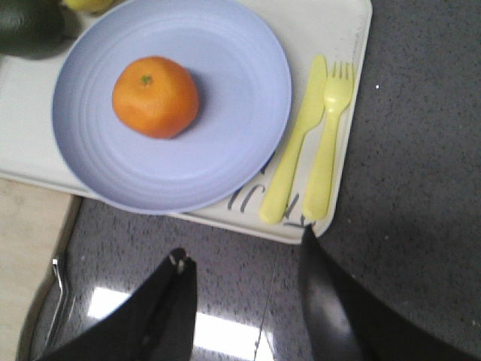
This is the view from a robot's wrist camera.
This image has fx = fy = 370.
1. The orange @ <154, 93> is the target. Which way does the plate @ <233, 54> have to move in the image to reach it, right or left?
left
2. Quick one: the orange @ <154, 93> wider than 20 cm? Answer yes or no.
No
